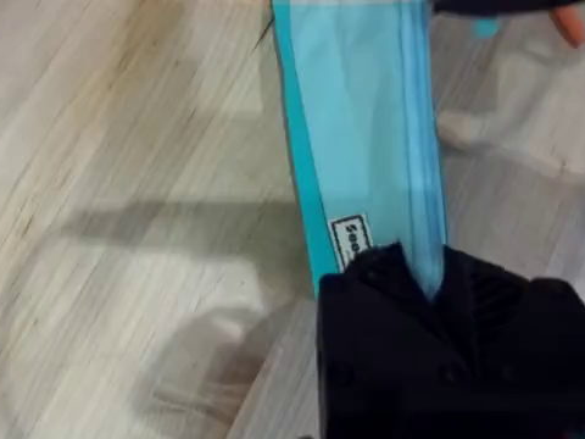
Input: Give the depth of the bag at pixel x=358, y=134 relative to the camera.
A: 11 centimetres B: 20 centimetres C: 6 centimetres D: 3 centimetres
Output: B
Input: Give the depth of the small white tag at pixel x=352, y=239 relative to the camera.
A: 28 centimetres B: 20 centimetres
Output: B
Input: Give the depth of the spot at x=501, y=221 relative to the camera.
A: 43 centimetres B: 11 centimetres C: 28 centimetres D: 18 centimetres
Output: C
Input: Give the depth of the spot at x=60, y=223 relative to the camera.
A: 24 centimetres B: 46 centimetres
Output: A
